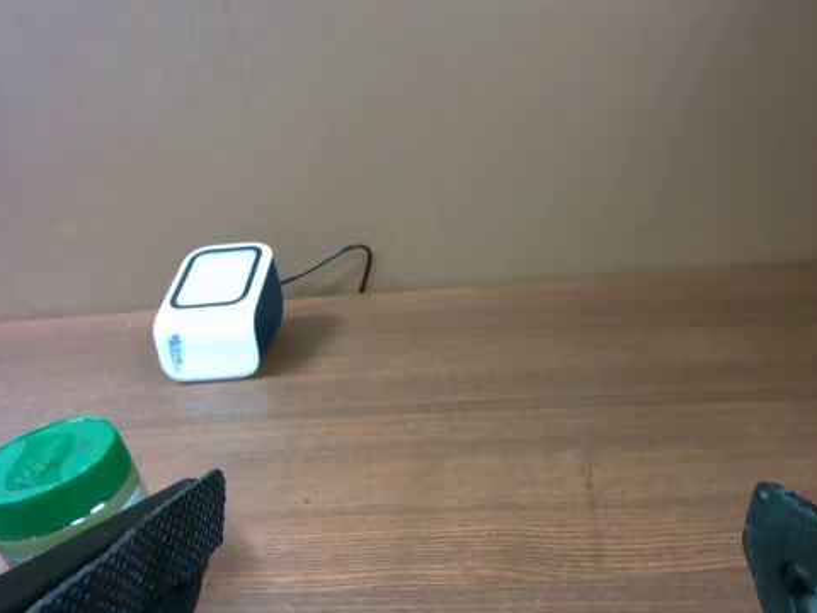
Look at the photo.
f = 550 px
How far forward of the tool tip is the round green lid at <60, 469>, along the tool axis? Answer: 136 mm
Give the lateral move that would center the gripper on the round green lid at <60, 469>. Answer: left by 206 mm
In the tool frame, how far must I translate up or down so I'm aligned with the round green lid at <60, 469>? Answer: down by 113 mm
